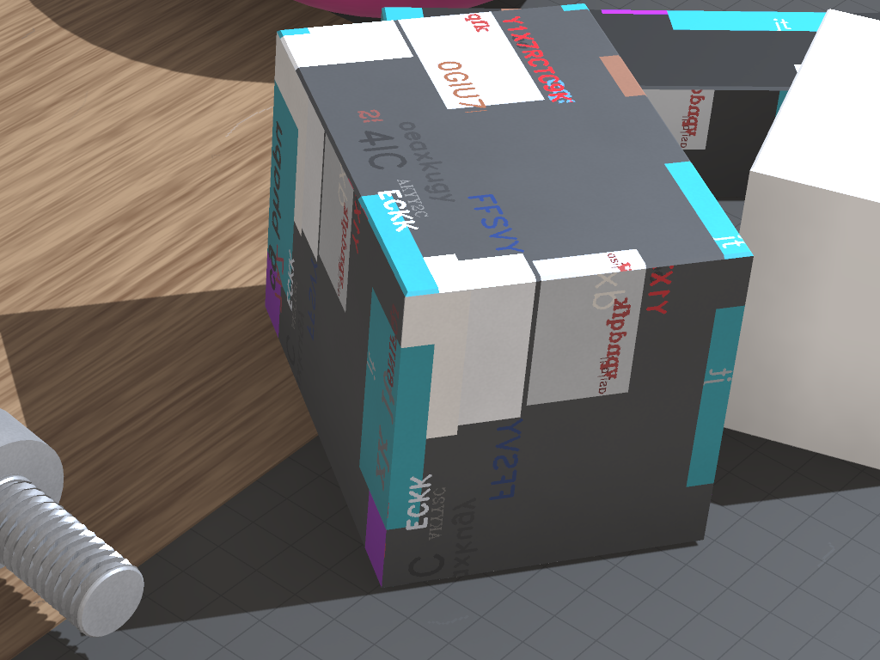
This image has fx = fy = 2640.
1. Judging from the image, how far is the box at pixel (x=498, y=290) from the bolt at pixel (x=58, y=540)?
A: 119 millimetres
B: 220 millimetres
A
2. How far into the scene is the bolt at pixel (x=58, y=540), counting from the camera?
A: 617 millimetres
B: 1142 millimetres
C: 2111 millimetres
A
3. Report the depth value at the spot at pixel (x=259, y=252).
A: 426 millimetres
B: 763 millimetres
B
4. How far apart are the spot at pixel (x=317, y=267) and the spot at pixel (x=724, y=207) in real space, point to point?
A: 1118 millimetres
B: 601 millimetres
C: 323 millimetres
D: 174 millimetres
D
